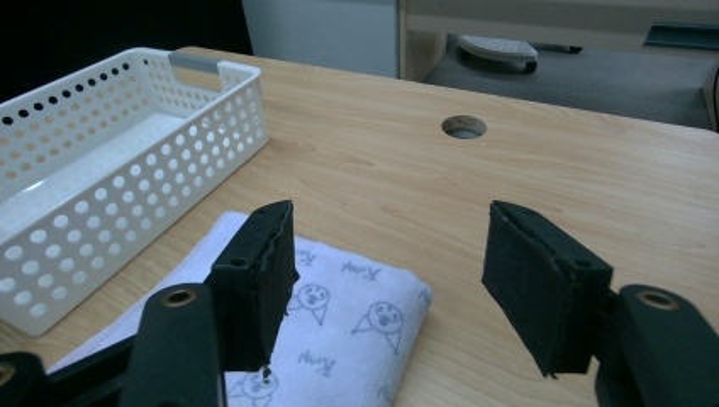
distance from camera to pixel (139, 51)? [centimetres] about 43.9 cm
Depth estimate for pixel (119, 83), please. [centimetres] about 44.0 cm
For this image, determine the depth of pixel (512, 307). [centimetres] about 8.7 cm
